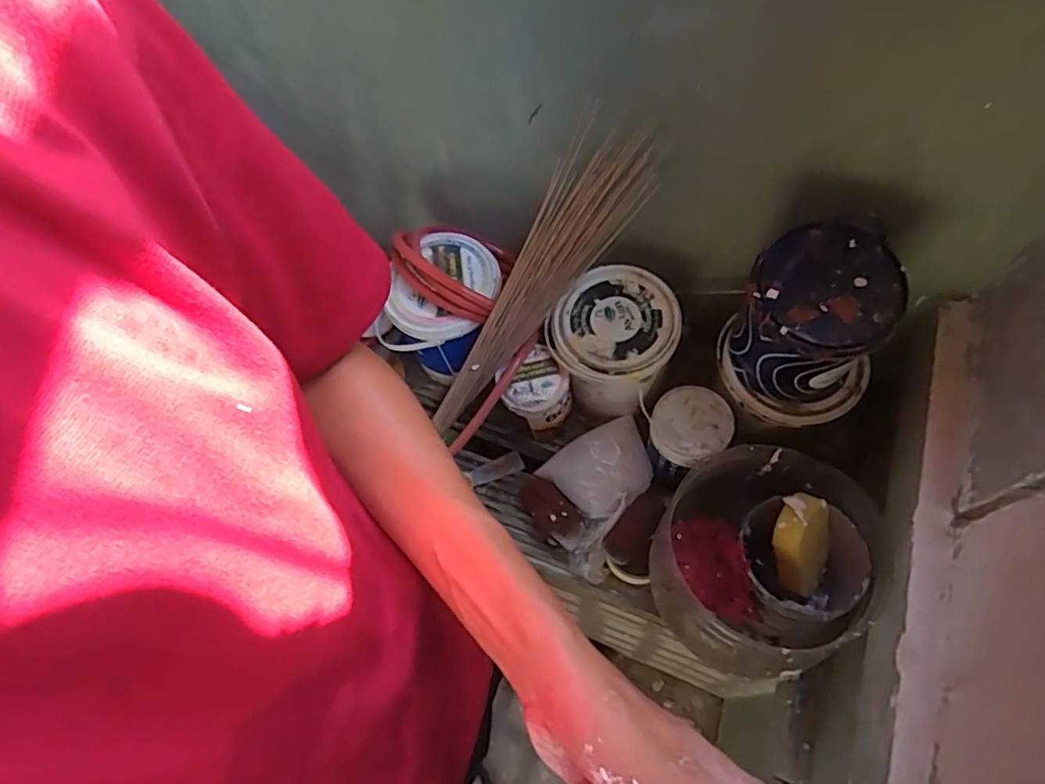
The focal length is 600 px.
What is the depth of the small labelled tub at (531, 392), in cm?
89.3
